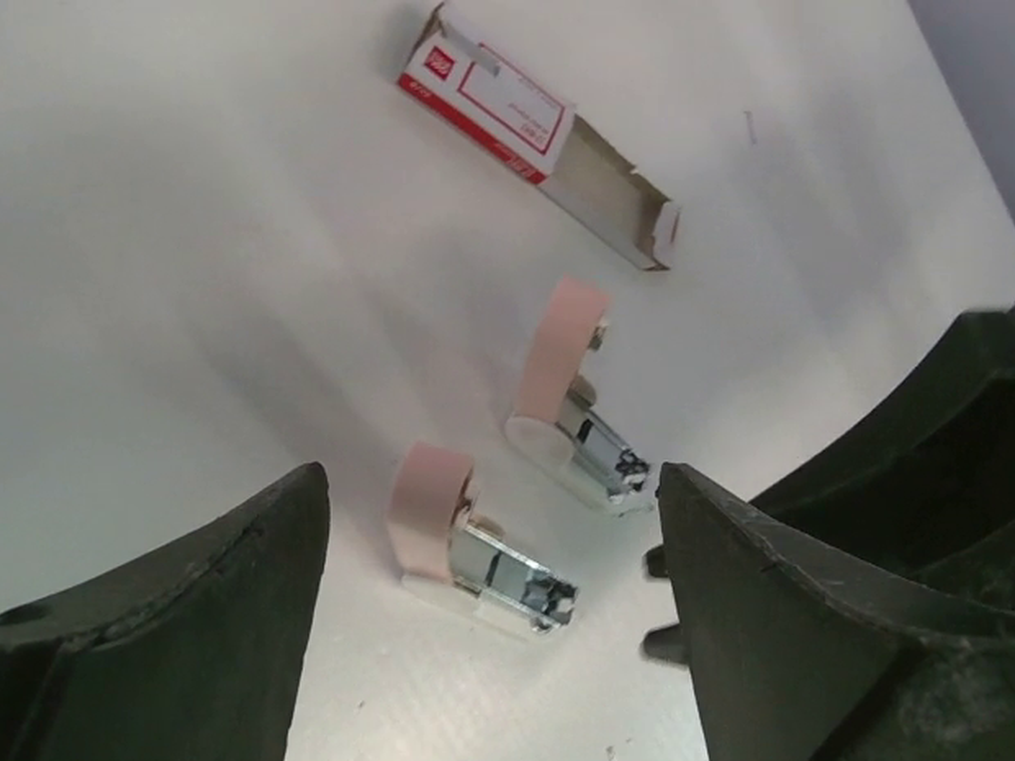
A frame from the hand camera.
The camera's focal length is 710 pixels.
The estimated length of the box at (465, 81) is 138 millimetres.
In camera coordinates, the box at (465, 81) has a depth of 262 millimetres.
